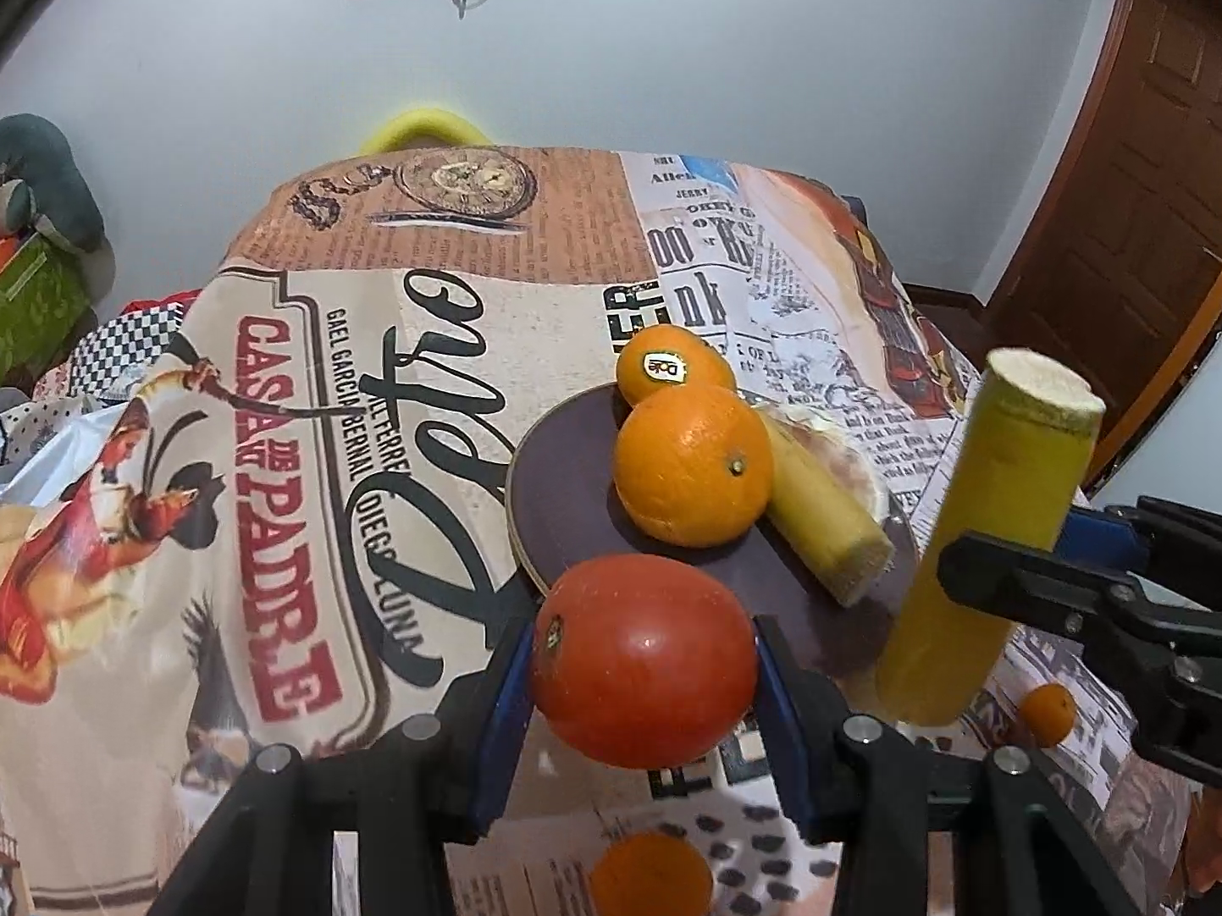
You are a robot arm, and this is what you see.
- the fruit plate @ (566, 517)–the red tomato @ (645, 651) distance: 13.2 centimeters.
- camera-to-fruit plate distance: 21.6 centimeters.
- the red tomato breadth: 4.4 centimeters.
